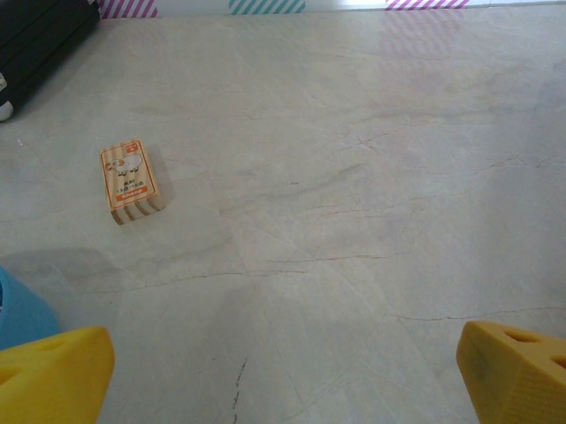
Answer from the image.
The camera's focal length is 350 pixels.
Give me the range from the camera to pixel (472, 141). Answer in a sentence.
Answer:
Pixel (472, 141) is at a depth of 23.9 cm.
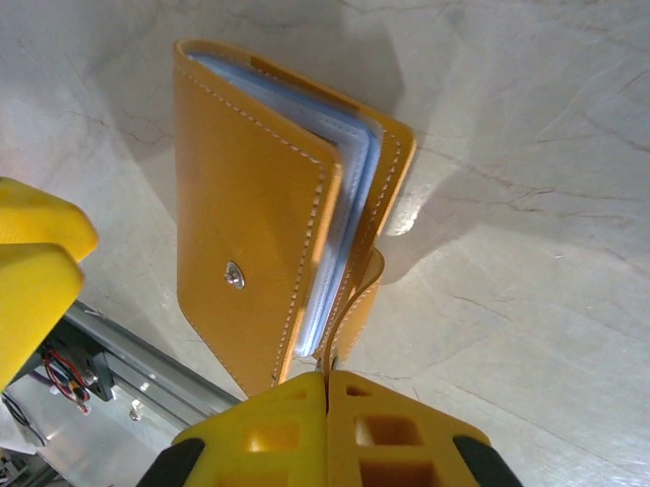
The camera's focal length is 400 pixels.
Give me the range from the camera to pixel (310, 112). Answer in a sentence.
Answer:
Pixel (310, 112) is at a depth of 10.3 cm.
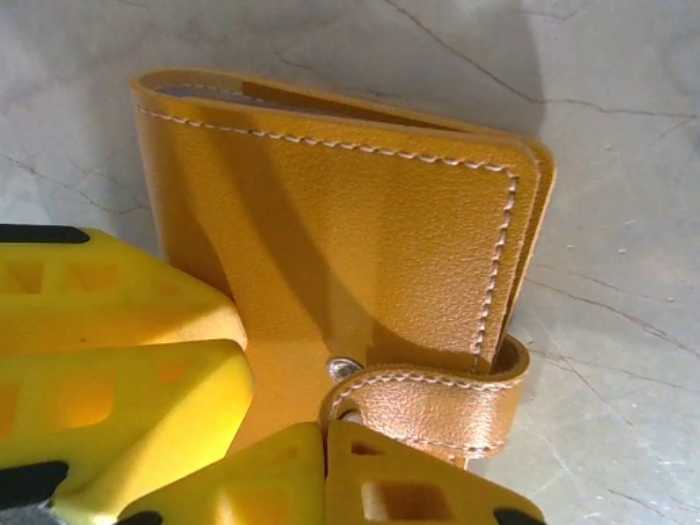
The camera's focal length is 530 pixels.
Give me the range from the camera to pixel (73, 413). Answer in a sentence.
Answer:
Pixel (73, 413) is at a depth of 7.8 cm.
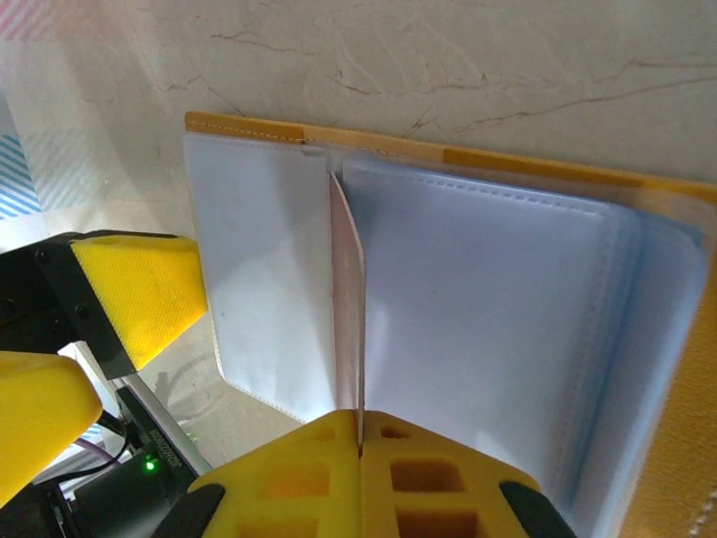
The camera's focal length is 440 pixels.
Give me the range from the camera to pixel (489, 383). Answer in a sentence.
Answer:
Pixel (489, 383) is at a depth of 9.2 cm.
